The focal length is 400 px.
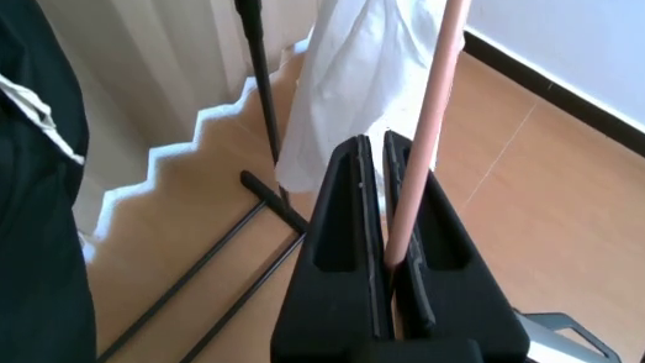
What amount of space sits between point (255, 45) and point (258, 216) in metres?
0.74

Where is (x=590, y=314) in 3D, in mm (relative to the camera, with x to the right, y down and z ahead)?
(751, 372, 1094)

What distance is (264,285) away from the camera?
1.16m

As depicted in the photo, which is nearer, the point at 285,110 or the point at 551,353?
the point at 551,353

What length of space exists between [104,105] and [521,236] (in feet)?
4.00

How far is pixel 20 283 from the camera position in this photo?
1.221ft

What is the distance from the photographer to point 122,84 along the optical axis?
1.01m

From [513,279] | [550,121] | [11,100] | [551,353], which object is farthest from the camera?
[550,121]

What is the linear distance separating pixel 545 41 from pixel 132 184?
140.7 cm

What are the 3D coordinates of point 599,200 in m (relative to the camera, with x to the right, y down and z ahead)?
(0.898, 0.062, 1.248)

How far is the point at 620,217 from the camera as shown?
121.7 cm

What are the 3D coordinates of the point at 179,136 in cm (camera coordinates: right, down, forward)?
(-44.0, -14.2, 126.1)

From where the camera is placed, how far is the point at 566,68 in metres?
1.29

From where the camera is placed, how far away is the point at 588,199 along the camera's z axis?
1252mm

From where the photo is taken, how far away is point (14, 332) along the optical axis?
0.36m

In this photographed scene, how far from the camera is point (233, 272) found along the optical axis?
1177mm

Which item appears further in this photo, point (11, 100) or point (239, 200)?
point (239, 200)

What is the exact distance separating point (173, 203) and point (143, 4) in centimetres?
59.3

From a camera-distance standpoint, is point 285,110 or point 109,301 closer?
point 109,301

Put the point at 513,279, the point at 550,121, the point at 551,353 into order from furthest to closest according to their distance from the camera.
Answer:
the point at 550,121 > the point at 513,279 > the point at 551,353

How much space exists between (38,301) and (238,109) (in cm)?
110.1

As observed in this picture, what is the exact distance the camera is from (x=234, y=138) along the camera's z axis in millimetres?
1386

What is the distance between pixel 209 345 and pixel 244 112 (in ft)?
2.49
